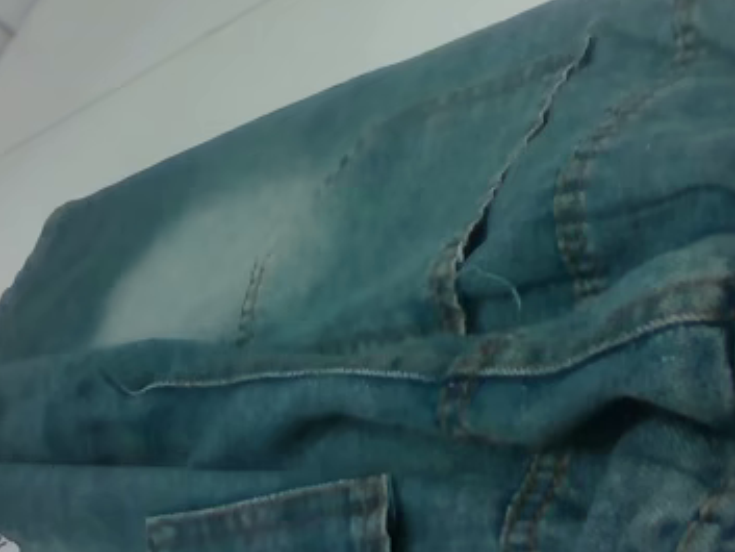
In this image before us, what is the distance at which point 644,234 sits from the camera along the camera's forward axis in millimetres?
315

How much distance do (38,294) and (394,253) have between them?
0.929 ft

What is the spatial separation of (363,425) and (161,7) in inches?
20.36

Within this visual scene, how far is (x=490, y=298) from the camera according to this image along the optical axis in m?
0.35

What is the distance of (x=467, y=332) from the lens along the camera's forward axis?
0.35 metres

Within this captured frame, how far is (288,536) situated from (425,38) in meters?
0.22

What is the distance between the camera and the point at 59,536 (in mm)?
442

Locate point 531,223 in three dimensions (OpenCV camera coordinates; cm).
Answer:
(4.5, -1.4, 34.6)

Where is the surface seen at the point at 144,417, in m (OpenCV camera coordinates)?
(-0.075, 0.048, 0.423)

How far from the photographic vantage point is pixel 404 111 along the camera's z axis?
45.7 cm

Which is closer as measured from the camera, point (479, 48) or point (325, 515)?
point (325, 515)

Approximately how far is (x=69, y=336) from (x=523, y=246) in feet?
0.94

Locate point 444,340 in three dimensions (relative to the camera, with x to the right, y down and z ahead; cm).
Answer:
(2.1, 1.8, 35.0)

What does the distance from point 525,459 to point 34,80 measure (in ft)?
2.39

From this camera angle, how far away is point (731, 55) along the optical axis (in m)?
0.34

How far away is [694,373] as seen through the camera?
0.901 ft

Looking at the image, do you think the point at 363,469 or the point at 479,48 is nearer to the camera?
the point at 363,469

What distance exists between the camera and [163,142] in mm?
640

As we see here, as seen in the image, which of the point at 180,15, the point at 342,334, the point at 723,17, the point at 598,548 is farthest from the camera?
the point at 180,15

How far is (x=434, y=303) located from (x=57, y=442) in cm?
17.0

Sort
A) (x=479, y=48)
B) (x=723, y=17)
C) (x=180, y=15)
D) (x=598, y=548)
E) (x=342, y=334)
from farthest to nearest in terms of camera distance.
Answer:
(x=180, y=15) > (x=479, y=48) > (x=342, y=334) > (x=723, y=17) > (x=598, y=548)

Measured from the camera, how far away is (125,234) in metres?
0.59

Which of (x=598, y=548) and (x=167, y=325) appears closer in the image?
(x=598, y=548)
